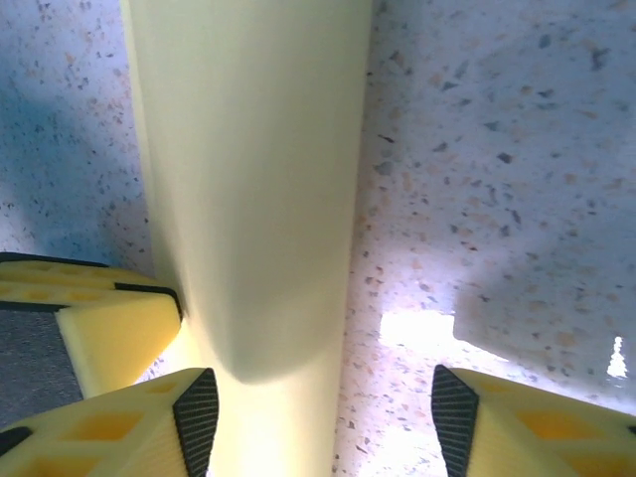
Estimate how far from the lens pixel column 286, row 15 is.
7.4 cm

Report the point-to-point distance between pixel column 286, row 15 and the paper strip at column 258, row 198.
3.7 cm

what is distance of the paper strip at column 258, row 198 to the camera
8.9 cm

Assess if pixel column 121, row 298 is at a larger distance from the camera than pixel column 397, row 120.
yep

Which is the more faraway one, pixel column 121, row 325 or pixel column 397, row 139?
pixel column 121, row 325

